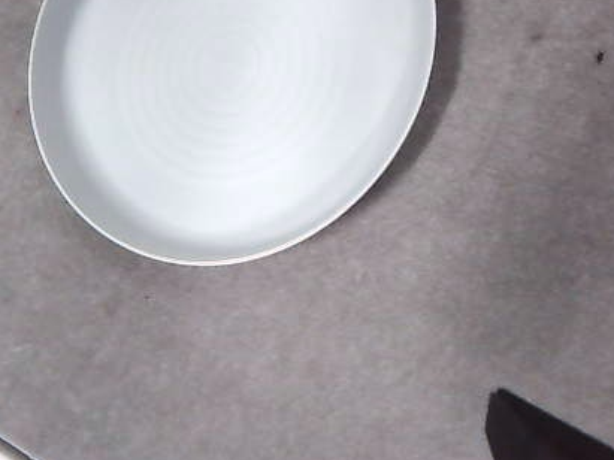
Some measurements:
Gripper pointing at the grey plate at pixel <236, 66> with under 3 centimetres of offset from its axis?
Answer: No
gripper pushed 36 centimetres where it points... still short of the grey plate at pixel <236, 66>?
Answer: No
